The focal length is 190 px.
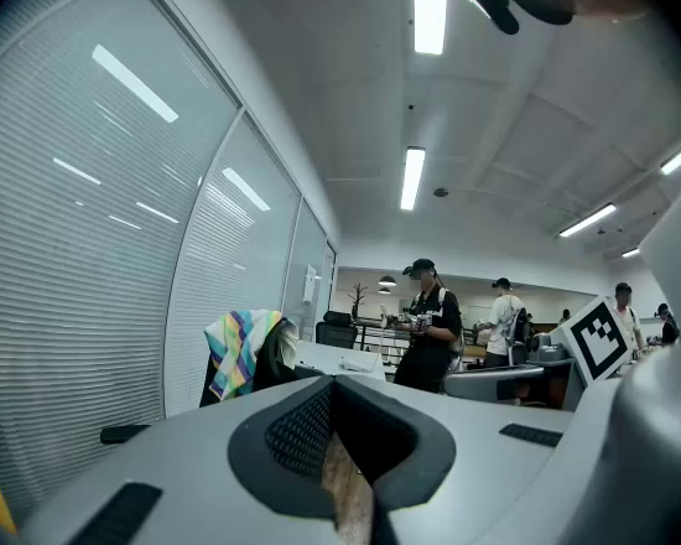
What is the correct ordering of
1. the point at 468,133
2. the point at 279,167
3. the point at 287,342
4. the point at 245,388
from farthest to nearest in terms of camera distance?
the point at 468,133, the point at 279,167, the point at 287,342, the point at 245,388

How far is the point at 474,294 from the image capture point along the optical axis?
14.268 feet

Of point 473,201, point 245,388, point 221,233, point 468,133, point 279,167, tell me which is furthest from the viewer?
point 473,201

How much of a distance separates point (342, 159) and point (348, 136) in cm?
43.5

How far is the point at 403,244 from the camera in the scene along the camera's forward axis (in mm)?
3663

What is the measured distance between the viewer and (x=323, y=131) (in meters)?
2.264

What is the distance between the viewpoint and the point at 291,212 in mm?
1730

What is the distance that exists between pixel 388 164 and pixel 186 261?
3.041 meters

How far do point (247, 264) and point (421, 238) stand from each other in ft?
11.126

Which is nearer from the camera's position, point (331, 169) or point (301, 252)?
point (301, 252)

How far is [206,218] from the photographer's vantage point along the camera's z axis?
815mm

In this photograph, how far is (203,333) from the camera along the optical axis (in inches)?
32.63

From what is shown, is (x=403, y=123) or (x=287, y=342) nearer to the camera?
(x=287, y=342)

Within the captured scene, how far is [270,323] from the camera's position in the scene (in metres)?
0.484

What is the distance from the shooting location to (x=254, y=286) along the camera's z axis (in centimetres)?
126.7

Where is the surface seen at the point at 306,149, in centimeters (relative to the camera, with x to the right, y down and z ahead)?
(-35.4, -135.1, 183.3)

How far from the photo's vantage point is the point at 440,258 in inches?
137.61

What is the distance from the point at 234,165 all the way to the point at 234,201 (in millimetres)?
220

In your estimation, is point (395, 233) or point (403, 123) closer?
point (403, 123)

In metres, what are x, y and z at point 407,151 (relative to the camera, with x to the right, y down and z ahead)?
(0.678, -1.208, 1.661)

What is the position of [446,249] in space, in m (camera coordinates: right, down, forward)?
(2.117, -0.477, 3.501)

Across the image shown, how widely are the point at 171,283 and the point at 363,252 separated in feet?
11.082

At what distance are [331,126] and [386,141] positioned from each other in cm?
79.5
